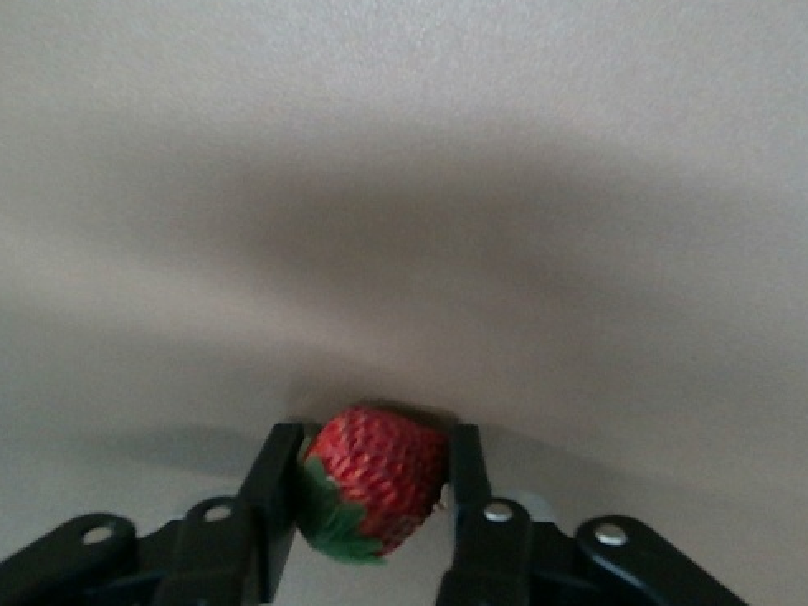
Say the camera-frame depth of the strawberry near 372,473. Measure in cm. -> 14
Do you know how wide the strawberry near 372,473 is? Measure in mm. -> 30
